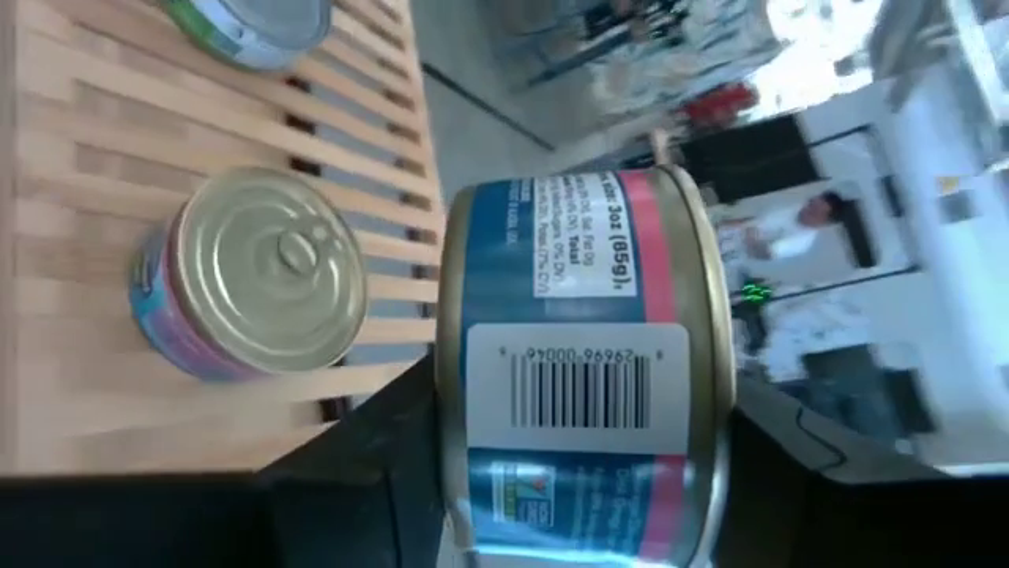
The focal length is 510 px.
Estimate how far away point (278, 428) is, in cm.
23.5
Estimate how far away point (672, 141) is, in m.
2.946
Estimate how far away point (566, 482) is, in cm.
7.8
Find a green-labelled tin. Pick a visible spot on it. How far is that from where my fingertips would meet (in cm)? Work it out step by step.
Where the fingertips would meet: at (552, 368), depth ≈ 10.9 cm
Green-labelled tin: at (254, 32), depth ≈ 24.4 cm
Ahead = object depth - fingertip depth = 24.4 - 10.9 = 13.5 cm
Right of the fingertips ≈ -13.0 cm
Down from the fingertips ≈ -13.8 cm
Total distance = √(ahead² + right² + down²) = √(13.5² + (-13.0)² + (-13.8)²) = 23.3 cm
